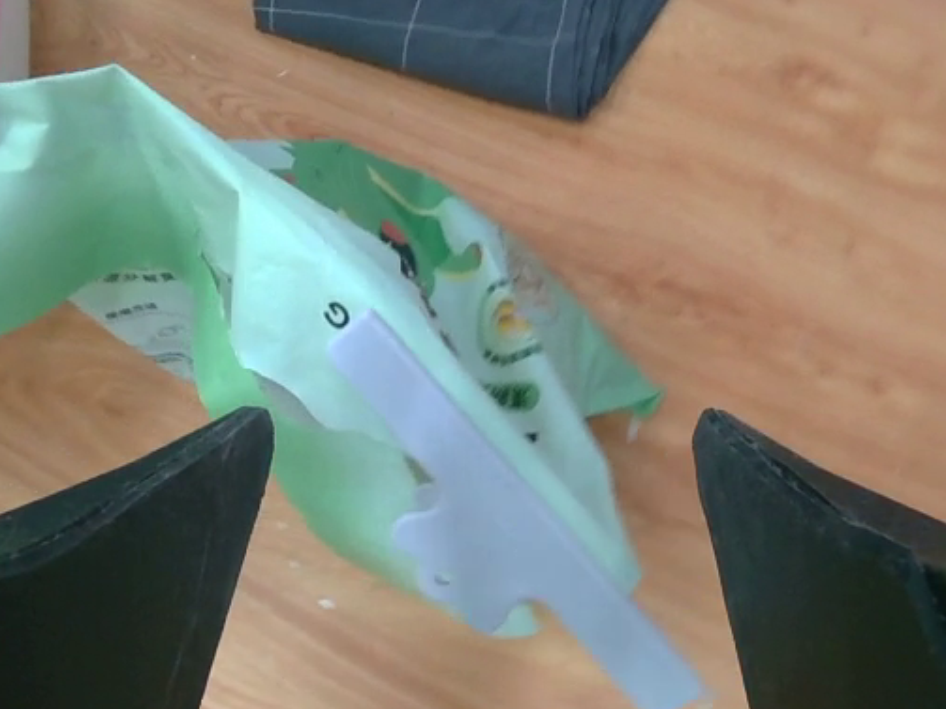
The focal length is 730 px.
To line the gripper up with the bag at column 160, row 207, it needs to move 104 mm to the left.
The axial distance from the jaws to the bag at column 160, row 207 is 96 mm.
